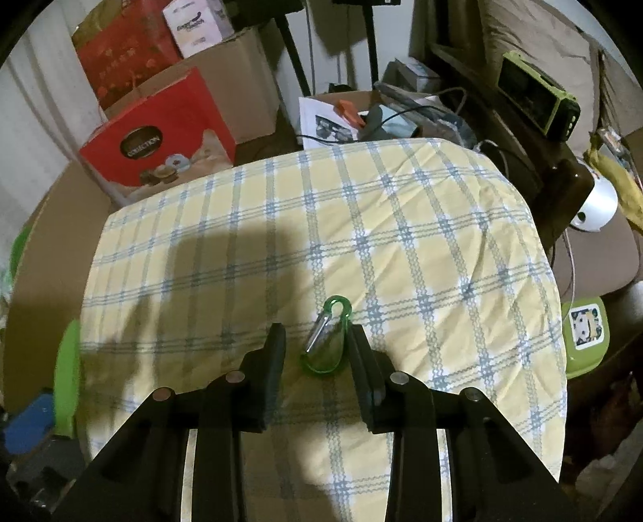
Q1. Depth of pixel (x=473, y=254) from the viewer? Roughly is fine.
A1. 14 cm.

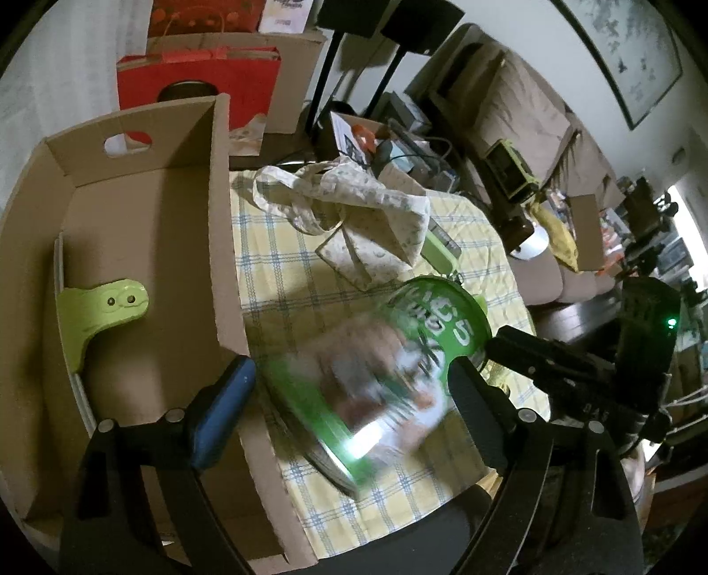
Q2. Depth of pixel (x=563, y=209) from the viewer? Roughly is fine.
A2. 90 cm.

